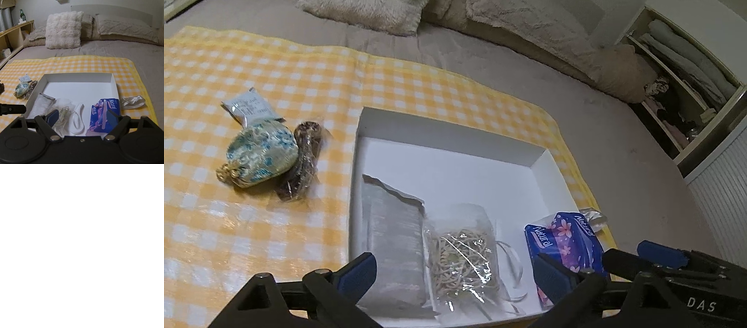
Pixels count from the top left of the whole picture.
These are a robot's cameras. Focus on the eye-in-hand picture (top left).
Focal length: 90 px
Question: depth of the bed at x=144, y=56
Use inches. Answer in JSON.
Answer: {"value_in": 23.0}

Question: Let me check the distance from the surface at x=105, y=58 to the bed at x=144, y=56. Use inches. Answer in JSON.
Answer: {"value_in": 13.1}

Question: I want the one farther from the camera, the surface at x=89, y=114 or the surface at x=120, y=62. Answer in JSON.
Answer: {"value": "surface at x=120, y=62"}

